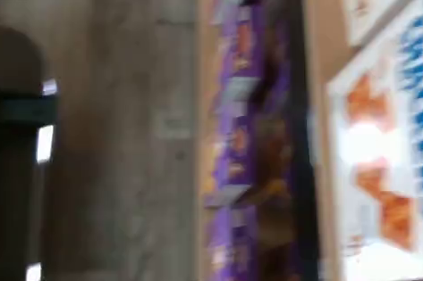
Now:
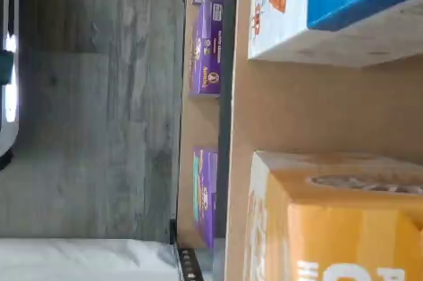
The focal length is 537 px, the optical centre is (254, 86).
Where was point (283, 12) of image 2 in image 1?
[409, 251]
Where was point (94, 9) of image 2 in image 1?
[101, 222]
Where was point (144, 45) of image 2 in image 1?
[152, 256]
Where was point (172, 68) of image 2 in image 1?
[181, 278]
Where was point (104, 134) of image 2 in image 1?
out of view
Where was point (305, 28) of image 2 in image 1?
out of view
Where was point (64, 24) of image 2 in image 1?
[70, 241]
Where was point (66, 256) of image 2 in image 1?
out of view
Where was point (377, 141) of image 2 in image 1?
out of view
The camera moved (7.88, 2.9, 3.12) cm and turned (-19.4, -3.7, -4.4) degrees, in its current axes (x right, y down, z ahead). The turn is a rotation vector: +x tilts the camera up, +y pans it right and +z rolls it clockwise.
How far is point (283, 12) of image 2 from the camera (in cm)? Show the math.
Match in image 1: (409, 251)
Lens distortion: small
Corrected for the turn = (409, 251) rotated by (19.4, 3.7, 4.4) degrees = (433, 78)
Shift in x = 433 − 283 = 150 px
Pixels from centre = 433 − 254 = 179 px
Depth = (focal length × move right − pixels from centre × move ahead) ÷ shift = (537 × 7.88 − 179 × 3.12) ÷ 150 = (4231.56 − 558.48) ÷ 150 = 3673.08 ÷ 150 = 24.5 cm
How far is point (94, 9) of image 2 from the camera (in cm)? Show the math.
Match in image 1: (101, 222)
Lens distortion: small
Corrected for the turn = (101, 222) rotated by (19.4, 3.7, 4.4) degrees = (139, 26)
Shift in x = 139 − 94 = 45 px
Pixels from centre = 139 − 254 = -115 px
Depth = (focal length × move right − pixels from centre × move ahead) ÷ shift = (537 × 7.88 − (-115) × 3.12) ÷ 45 = (4231.56 − (-358.8)) ÷ 45 = 4590.36 ÷ 45 = 102.0 cm
